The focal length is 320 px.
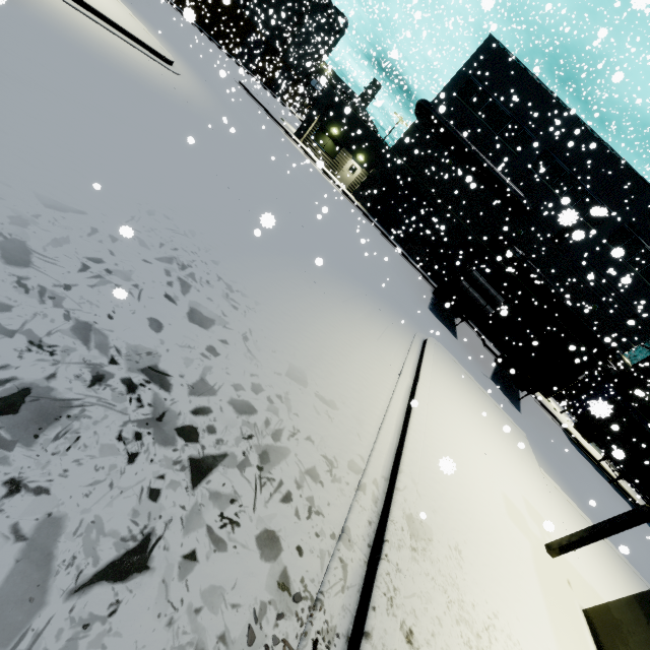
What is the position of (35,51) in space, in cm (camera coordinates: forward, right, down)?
(626, -558, -527)

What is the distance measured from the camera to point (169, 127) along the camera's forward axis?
865 centimetres

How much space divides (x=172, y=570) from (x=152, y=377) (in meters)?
1.68

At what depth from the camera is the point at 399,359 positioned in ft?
29.7

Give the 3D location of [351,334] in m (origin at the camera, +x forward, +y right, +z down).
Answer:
(7.77, 0.64, 0.23)

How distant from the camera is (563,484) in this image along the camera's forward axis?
12477mm

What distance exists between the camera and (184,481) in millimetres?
2801

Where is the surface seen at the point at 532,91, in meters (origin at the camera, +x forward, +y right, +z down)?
(24.14, 15.43, -17.31)

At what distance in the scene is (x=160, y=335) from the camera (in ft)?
12.2

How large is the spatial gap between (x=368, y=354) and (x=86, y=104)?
7611 millimetres

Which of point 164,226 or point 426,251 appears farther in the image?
point 426,251

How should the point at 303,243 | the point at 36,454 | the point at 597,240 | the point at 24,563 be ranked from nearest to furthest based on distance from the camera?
the point at 24,563 < the point at 36,454 < the point at 303,243 < the point at 597,240

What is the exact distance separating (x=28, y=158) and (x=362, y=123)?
97.9ft

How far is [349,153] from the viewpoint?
2947cm

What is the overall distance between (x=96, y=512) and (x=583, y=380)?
4864 centimetres

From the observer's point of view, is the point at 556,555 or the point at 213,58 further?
the point at 213,58

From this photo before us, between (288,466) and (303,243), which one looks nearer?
(288,466)

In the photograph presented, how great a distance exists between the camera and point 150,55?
40.9ft

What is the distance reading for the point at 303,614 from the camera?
275 cm

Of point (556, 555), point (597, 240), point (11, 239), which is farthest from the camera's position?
point (597, 240)

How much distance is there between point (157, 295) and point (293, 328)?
8.04ft

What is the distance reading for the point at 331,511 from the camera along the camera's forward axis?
3723 mm

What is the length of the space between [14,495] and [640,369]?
1844 inches
